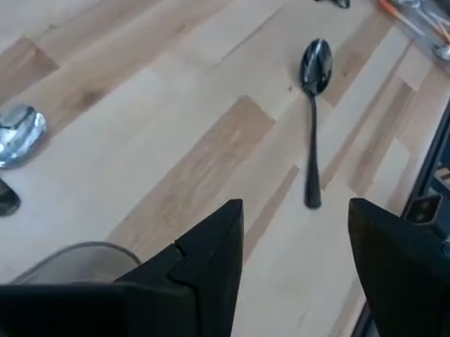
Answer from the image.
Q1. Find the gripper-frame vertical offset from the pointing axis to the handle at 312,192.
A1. 0.111 metres down.

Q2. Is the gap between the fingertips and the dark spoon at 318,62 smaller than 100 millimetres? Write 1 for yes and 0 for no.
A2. 0

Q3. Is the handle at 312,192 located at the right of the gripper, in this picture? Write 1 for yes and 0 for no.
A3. 1

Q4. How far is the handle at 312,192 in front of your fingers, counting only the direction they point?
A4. 0.243 metres.

